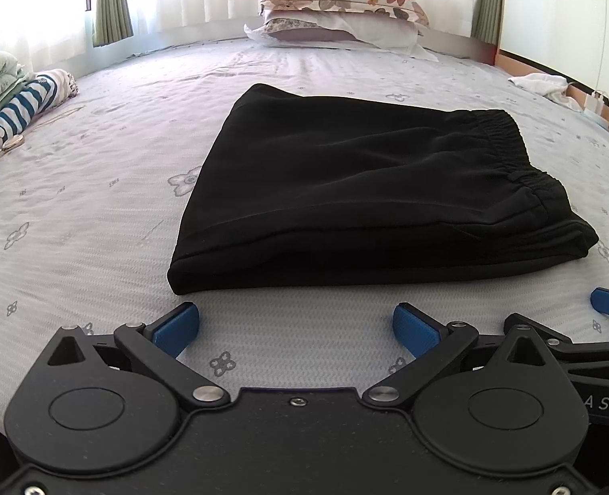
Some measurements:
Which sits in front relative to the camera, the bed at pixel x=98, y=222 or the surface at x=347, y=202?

The surface at x=347, y=202

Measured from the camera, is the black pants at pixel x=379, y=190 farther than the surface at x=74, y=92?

No

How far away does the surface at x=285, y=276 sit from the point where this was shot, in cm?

16.1 centimetres

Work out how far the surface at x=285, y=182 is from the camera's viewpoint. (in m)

0.204 metres

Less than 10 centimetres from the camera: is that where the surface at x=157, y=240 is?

No

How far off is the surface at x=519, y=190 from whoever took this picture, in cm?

19.7 centimetres

